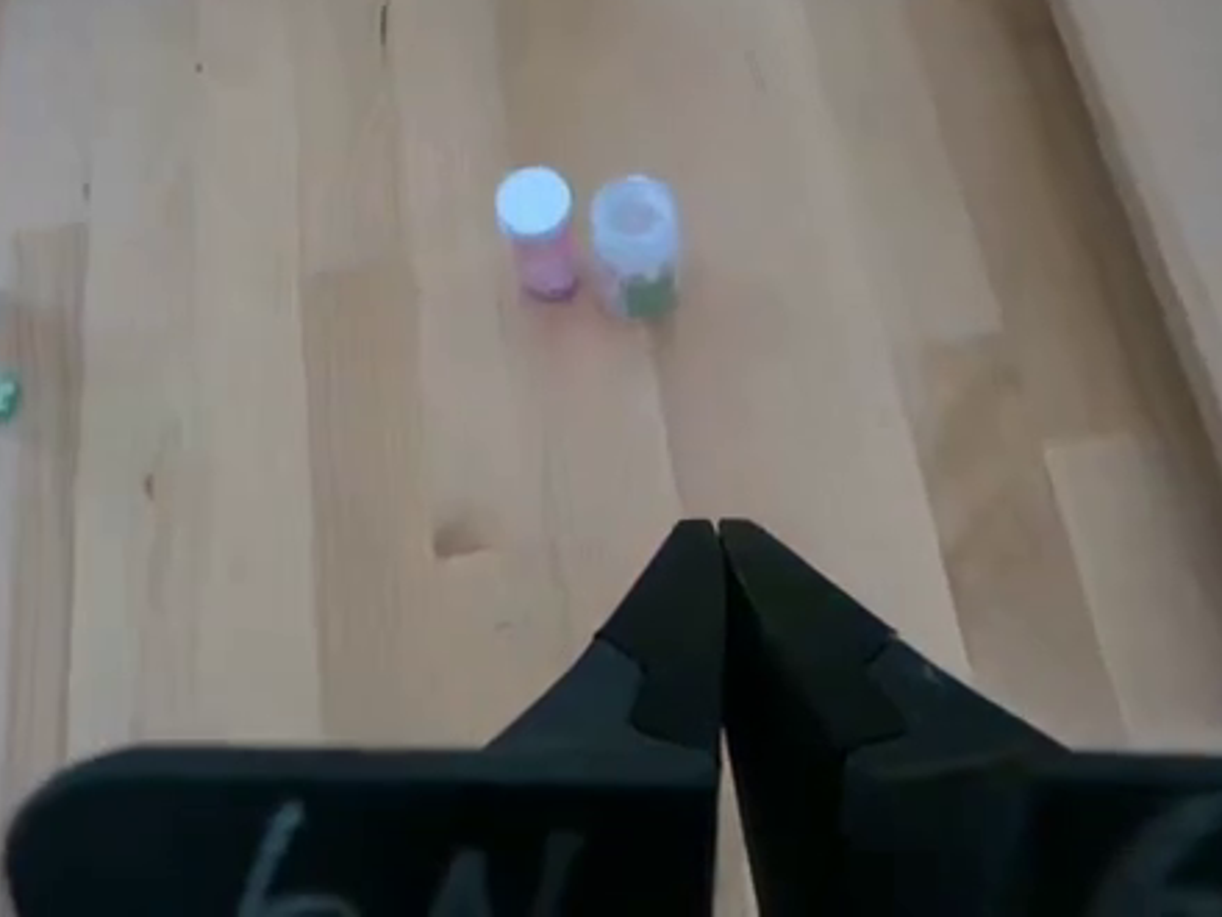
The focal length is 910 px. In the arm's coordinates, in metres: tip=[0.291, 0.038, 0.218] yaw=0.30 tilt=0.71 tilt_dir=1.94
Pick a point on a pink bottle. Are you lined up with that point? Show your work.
Pink bottle: at (537, 229)
Going straight down, the gripper lands at: (695, 683)
Gap right in the picture ≈ -0.052 m
Gap up in the picture ≈ 0.149 m
Picture right, in the arm's axes = (cos(yaw), sin(yaw)) = (cos(0.30), sin(0.30)) = (0.955, 0.296)
Picture up, in the arm's axes = (-sin(yaw), cos(yaw)) = (-0.296, 0.955)
Move = gap right × picture right + gap up × picture up = -0.052 × (0.955, 0.296) + 0.149 × (-0.296, 0.955) = (-0.094, 0.127) m
Goal = tip + move = (0.291, 0.038) + (-0.094, 0.127) = (0.197, 0.165) m
Length of the move = √((-0.094)² + 0.127²) = 0.158 m
Lined up (within 0.02 m)? 0.158 ≥ 0.02, so no
